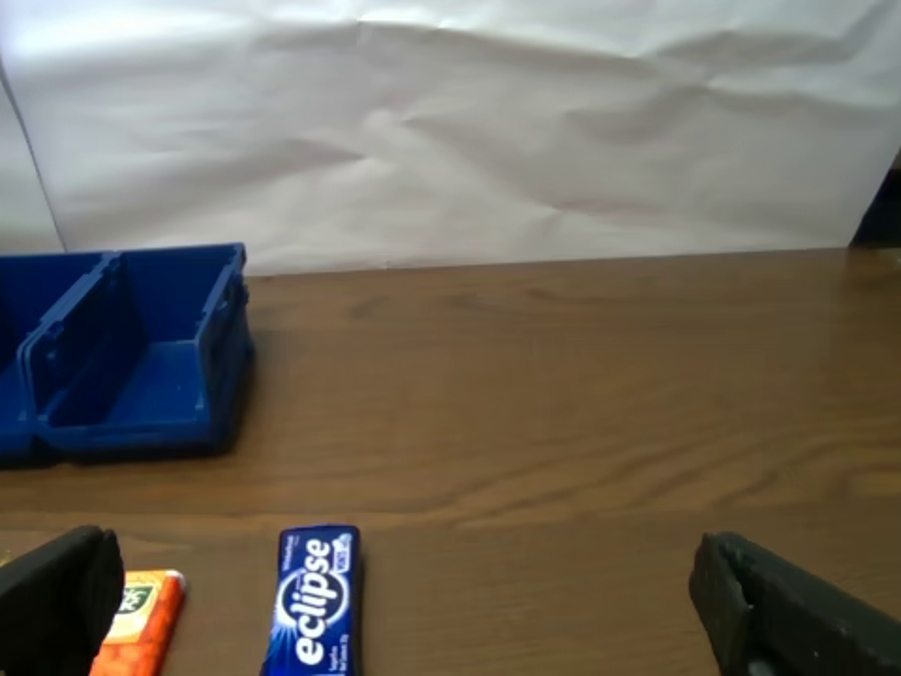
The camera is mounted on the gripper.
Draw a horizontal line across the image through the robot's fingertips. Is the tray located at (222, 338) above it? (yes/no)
yes
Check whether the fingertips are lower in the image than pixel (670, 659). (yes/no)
no
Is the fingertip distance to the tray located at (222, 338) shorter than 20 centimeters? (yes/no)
no
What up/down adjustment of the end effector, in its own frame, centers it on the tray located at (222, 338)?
down by 10.6 centimeters
